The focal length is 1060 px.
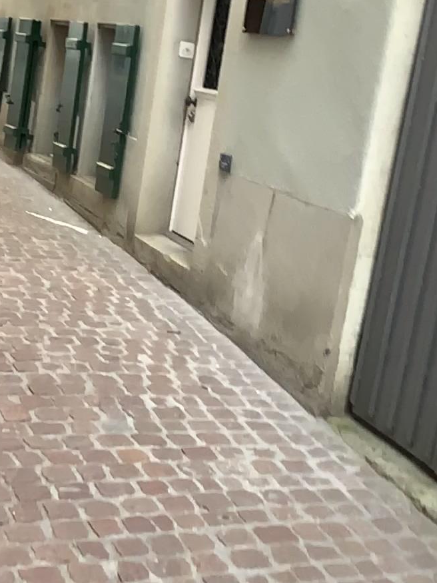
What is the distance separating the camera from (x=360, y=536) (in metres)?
3.06

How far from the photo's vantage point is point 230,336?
189 inches

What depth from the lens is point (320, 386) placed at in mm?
3955

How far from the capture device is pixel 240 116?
15.9ft

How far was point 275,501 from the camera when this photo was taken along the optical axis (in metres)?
3.20

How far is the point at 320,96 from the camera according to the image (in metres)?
4.11

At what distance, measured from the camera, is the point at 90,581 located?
8.58ft

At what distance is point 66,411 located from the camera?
361cm

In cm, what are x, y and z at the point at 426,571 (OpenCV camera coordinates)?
(57, 76, 292)

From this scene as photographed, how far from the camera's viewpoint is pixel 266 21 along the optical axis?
4544 millimetres

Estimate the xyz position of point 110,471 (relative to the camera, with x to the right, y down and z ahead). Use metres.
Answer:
(-0.32, 0.53, 3.22)
